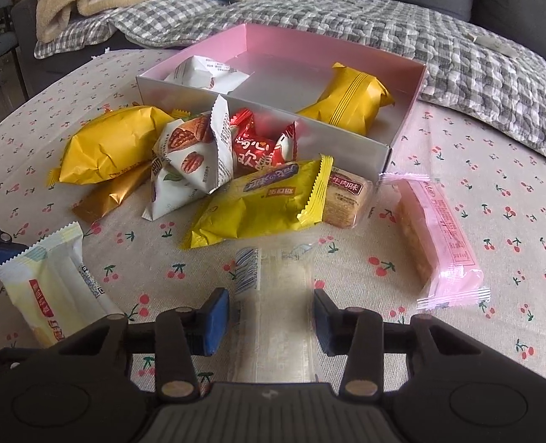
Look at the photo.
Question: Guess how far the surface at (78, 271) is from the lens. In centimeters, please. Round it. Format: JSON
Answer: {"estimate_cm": 14}

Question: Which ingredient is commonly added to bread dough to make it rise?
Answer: Yeast

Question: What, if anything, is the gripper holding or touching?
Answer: The gripper's fingers are positioned on either side of a bar in a clear, translucent wrapper.

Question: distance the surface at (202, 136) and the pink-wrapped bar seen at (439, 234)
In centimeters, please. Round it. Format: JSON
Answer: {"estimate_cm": 15}

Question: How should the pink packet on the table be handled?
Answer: It should be gripped gently across its narrow sides so that the contents are not crushed and the wrapper is not torn.

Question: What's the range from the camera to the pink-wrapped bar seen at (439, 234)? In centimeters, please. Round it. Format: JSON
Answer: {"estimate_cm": 16}

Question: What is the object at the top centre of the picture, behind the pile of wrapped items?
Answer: It is an open box or bin, pink on the outside, with a few wrapped items inside.

